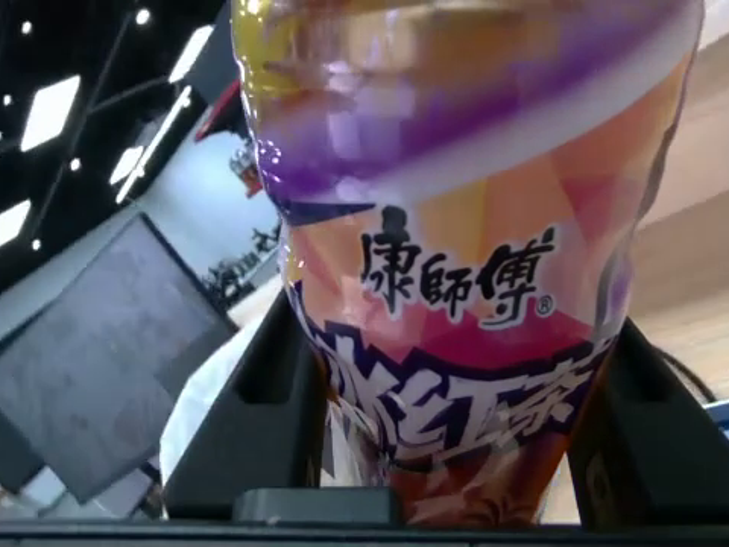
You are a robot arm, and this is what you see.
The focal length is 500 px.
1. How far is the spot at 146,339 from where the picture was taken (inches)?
About 28.0 in.
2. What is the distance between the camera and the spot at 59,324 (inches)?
About 30.8 in.
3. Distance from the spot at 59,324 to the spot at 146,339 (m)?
About 0.174 m.
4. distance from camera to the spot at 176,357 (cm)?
About 69.8 cm.
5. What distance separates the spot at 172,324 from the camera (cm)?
About 68.1 cm.
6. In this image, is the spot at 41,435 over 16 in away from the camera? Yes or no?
Yes.
